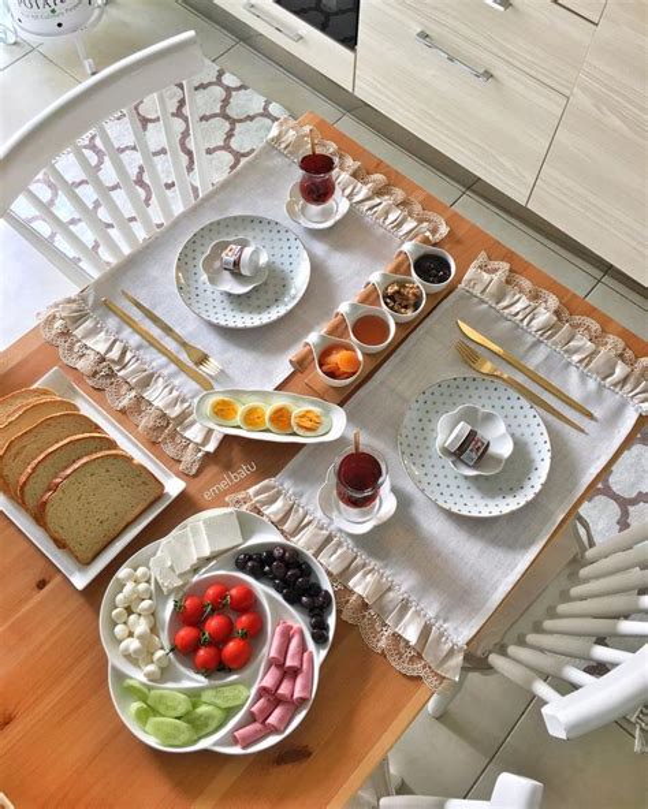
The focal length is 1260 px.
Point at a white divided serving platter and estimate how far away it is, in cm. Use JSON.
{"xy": [196, 681], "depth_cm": 150.9}
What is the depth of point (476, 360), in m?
1.684
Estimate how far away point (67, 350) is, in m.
1.713
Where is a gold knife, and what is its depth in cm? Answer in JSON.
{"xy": [522, 368], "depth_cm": 168.2}
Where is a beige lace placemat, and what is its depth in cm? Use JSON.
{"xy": [228, 346], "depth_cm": 171.1}
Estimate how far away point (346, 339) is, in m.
1.690
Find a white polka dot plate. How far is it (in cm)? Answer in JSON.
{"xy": [479, 487], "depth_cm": 160.6}
